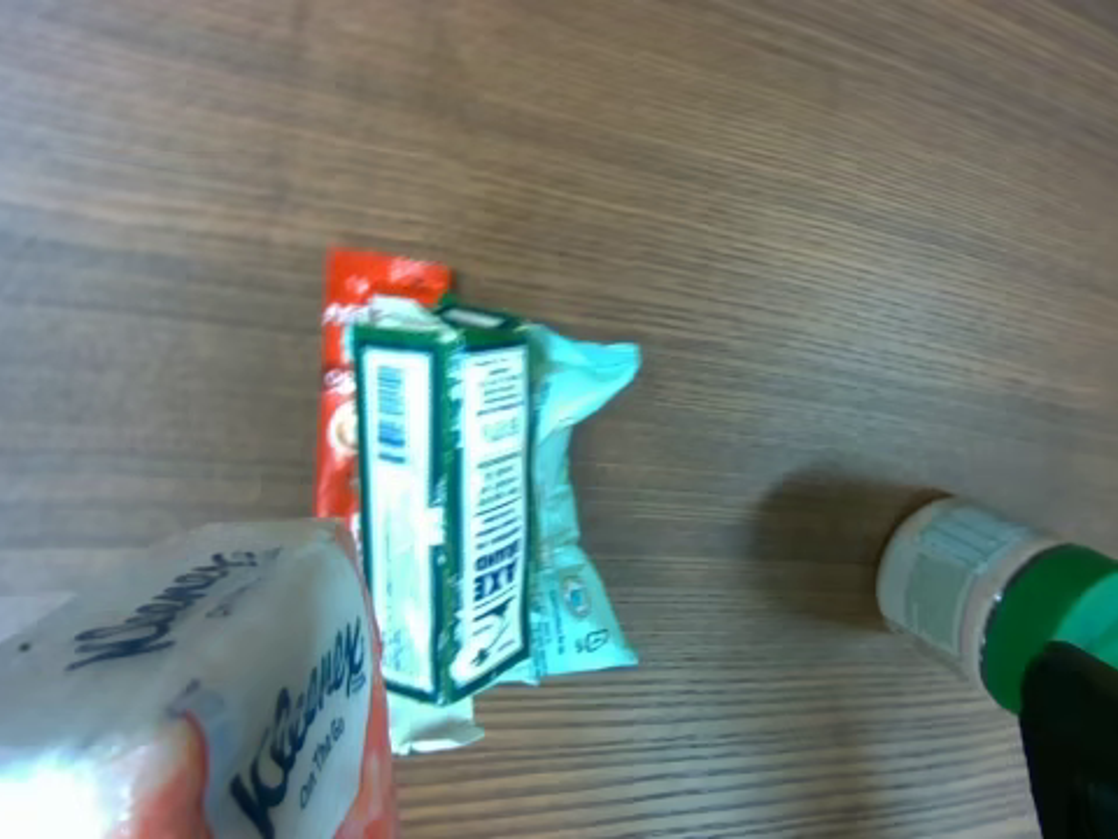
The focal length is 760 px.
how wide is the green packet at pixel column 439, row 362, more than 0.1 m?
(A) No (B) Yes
A
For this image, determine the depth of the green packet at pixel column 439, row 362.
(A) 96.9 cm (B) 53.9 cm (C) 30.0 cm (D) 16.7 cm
D
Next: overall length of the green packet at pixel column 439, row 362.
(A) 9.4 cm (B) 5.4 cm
A
